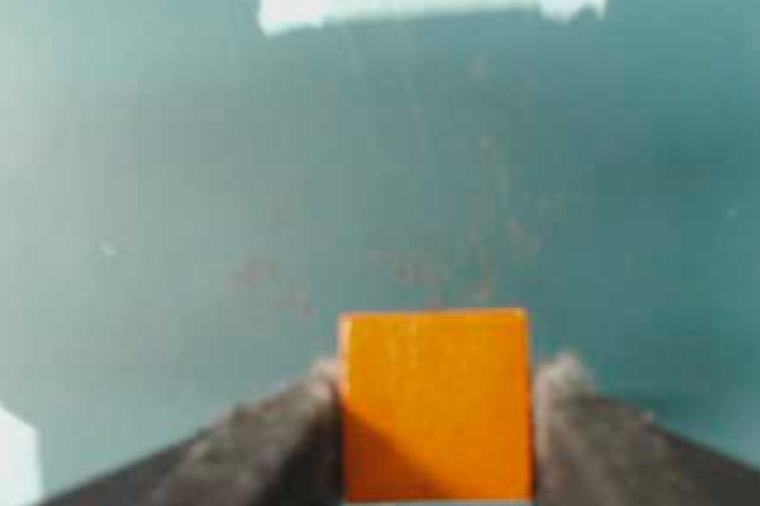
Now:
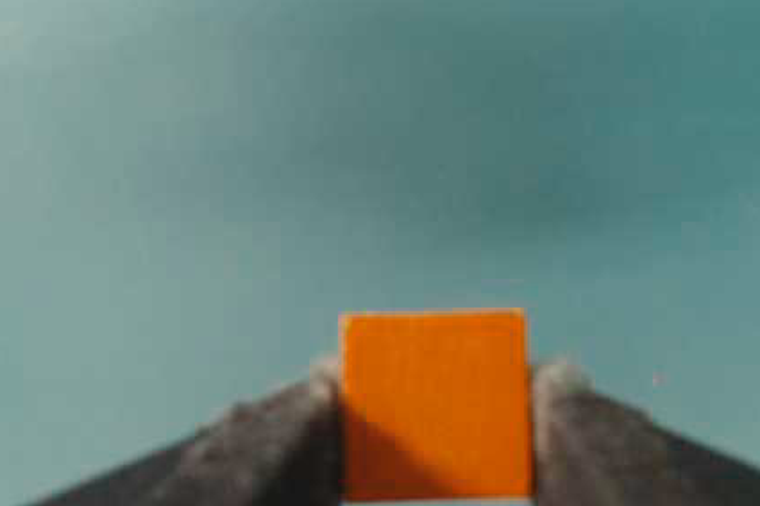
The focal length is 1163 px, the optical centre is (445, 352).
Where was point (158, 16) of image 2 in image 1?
out of view
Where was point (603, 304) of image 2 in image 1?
out of view
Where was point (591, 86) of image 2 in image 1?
out of view
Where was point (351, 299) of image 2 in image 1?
out of view
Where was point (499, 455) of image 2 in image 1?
moved
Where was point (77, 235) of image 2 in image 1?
out of view
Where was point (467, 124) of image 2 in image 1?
out of view
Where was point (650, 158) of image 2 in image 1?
out of view
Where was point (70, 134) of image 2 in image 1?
out of view
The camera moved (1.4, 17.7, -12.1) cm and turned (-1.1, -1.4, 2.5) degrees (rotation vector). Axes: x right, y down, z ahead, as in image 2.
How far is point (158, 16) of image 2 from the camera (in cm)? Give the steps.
Same point in image 1: out of view, so can't triangulate
Depth by eye ≈ 33.4 cm
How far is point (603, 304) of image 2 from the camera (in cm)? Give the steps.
Same point in image 1: out of view, so can't triangulate
Depth by eye ≈ 31.9 cm
